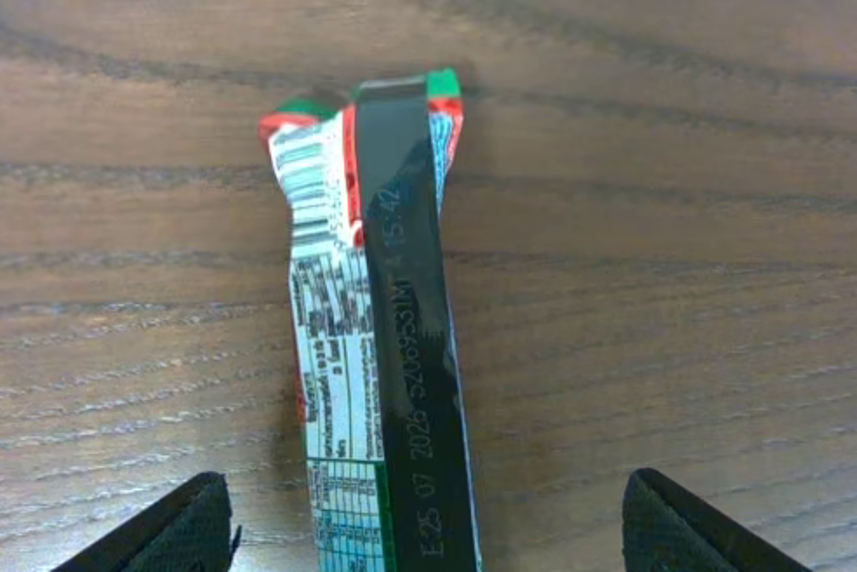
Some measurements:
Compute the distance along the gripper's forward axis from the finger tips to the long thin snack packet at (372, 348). 0.7 centimetres
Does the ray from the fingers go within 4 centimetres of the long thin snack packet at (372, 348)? yes
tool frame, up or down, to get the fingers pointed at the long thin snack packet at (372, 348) up
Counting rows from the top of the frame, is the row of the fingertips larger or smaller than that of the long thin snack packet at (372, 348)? larger
